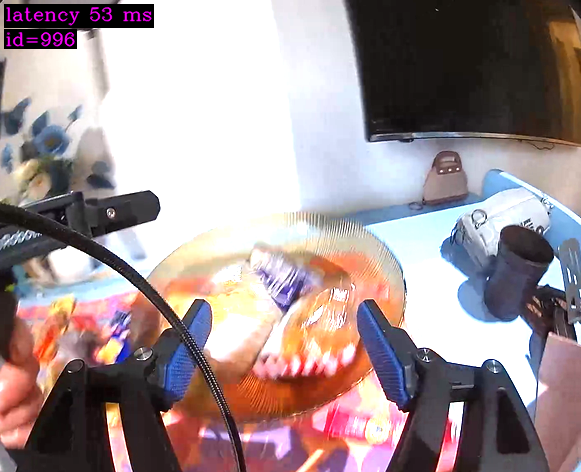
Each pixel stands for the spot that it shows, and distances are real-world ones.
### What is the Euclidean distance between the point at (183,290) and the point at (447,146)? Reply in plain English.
About 52.4 cm.

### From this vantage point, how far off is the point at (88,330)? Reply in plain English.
Depth: 25.7 cm.

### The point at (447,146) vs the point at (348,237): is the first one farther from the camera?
yep

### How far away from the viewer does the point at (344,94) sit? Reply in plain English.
About 37.0 cm.

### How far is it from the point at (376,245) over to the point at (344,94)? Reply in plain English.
Roughly 26.9 cm in a straight line.

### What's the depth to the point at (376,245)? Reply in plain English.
Estimated at 25.8 cm.

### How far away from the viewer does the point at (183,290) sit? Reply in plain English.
Around 25.9 cm.

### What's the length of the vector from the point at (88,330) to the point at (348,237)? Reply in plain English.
I'd say 37.3 cm.

